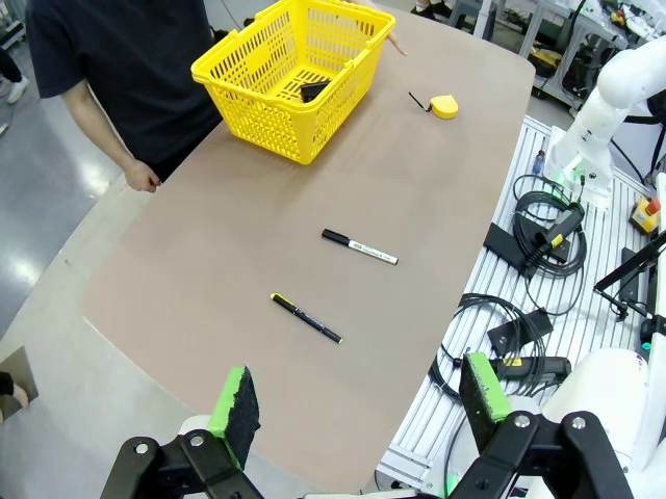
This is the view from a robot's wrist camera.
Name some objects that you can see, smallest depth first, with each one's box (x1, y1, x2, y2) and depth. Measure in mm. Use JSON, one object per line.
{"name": "black and yellow pen", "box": [271, 293, 343, 344], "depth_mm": 594}
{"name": "black and white marker", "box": [322, 229, 399, 265], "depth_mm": 642}
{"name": "yellow plastic basket", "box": [191, 0, 395, 164], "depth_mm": 723}

